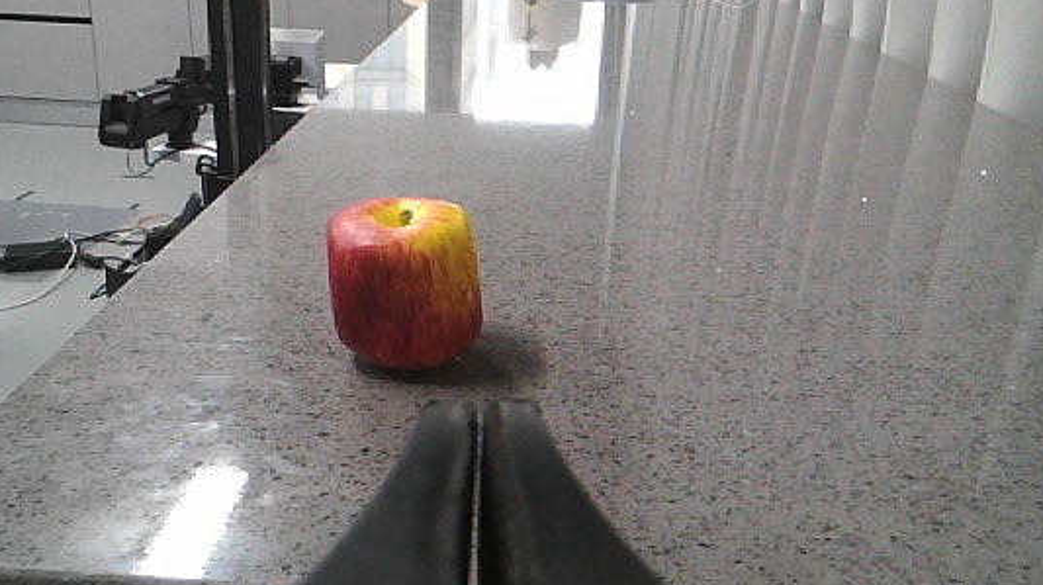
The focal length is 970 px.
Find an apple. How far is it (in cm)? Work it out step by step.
Pixel: (402, 259)
Edge pixels: (397, 199), (411, 368)
Size in pixels = √((411 − 397)² + (368 − 199)²) = 170 px
Actual size ≈ 7.3 cm
Depth = focal length × actual size ÷ size in pixels = 970 × 7.3 ÷ 170 = 41.7 cm
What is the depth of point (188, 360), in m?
0.411
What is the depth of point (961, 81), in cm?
109.8
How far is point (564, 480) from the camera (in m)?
0.099
